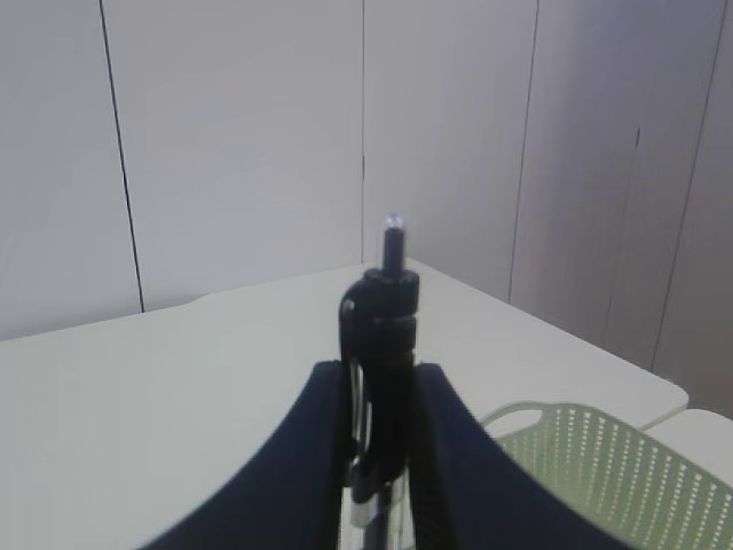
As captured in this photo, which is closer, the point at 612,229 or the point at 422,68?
the point at 422,68

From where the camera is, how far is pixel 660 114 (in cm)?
142.4

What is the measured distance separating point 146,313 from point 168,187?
197 millimetres

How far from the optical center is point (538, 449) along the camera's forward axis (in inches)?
18.76

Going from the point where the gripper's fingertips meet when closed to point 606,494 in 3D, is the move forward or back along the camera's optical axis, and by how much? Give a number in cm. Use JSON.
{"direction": "forward", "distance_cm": 34.5}

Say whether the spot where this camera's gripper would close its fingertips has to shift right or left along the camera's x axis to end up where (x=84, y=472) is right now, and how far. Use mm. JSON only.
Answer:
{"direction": "left", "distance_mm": 268}

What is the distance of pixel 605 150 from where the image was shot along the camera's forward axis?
1.359 meters

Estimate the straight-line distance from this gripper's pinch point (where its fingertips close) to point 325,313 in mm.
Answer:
756

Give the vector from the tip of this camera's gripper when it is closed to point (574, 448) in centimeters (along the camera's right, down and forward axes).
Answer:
(17.3, 13.1, 35.9)

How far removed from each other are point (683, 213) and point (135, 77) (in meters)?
1.472

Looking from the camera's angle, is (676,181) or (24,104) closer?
(24,104)

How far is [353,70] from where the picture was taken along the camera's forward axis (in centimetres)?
96.5

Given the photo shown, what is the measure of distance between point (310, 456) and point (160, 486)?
50.3 cm

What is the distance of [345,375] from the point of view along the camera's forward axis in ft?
0.368

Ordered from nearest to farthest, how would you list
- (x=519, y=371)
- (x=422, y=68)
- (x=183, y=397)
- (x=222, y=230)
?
(x=183, y=397), (x=519, y=371), (x=222, y=230), (x=422, y=68)

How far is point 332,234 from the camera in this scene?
3.405ft

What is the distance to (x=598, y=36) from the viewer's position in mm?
1237

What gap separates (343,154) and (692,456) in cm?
68.7

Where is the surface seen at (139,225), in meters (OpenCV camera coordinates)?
(-0.345, -0.046, 0.857)

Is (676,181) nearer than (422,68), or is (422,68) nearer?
(422,68)

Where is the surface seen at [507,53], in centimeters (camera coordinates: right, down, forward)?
(27.9, -40.1, 112.4)

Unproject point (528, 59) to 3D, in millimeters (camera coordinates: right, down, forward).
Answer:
(329, -401, 1157)

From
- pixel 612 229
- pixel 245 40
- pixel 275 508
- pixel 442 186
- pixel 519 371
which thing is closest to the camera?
pixel 275 508

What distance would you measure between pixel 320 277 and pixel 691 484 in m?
0.699

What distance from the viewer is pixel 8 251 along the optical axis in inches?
30.69

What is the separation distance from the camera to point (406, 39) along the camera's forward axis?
0.999m
